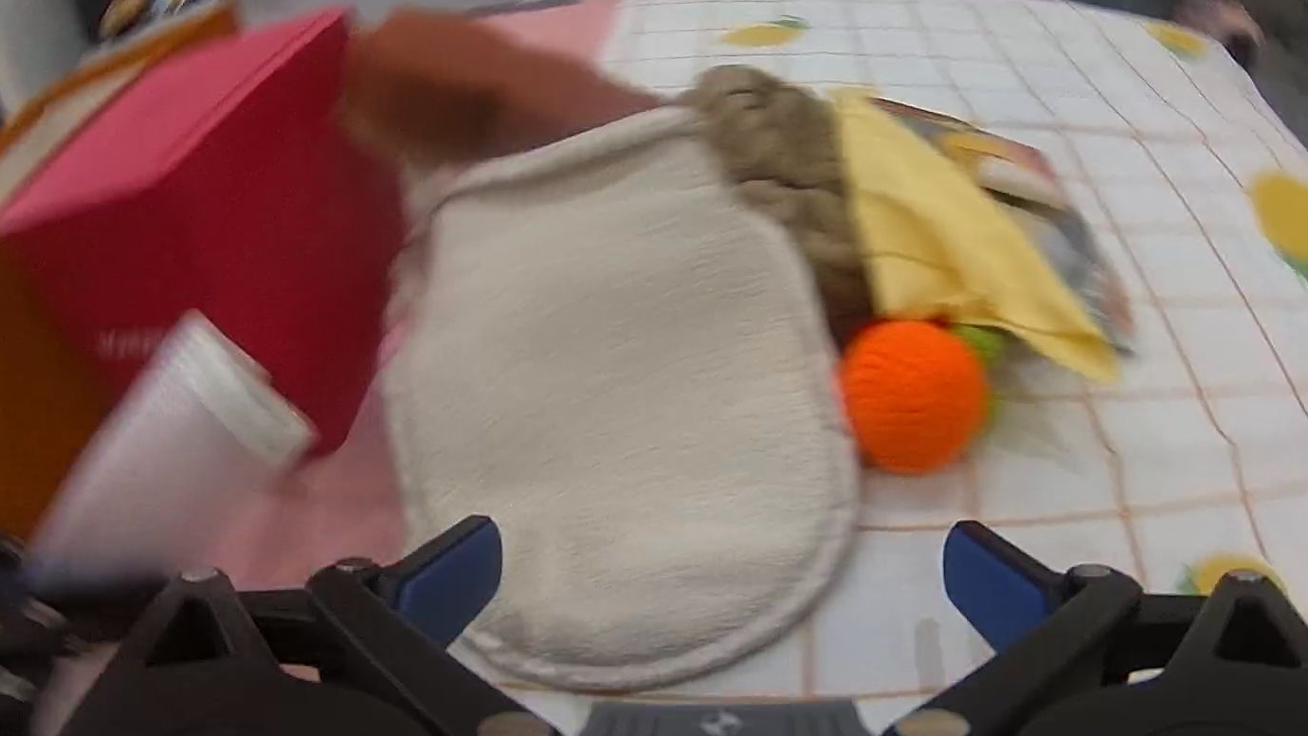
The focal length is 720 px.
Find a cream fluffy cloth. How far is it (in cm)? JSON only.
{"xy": [624, 382], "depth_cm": 19.2}
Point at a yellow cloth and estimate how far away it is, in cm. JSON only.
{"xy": [955, 240], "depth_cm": 20.8}
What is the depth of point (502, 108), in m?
0.208
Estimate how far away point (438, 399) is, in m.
0.197
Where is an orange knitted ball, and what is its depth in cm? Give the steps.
Position in the image: (913, 396)
Edges: (900, 320), (933, 470)
Apparent size = √((933 - 900)² + (470 - 320)²) = 154 px
True size ≈ 4.3 cm
Distance = focal length · true size / apparent size = 720 · 4.3 / 154 = 20.1 cm
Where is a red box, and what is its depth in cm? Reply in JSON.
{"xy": [188, 230], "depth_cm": 14.5}
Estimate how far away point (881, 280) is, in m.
0.204
